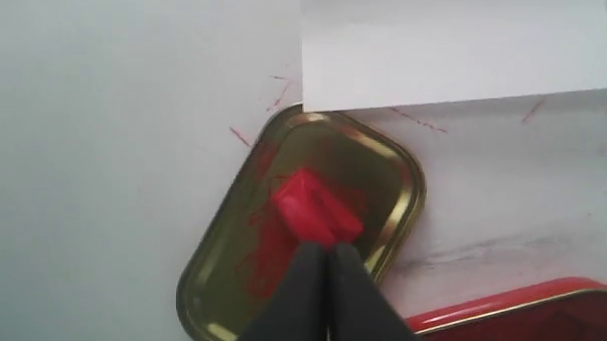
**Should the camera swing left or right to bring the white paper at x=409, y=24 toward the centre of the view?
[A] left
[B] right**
B

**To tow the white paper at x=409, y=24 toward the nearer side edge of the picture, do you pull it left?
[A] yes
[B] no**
B

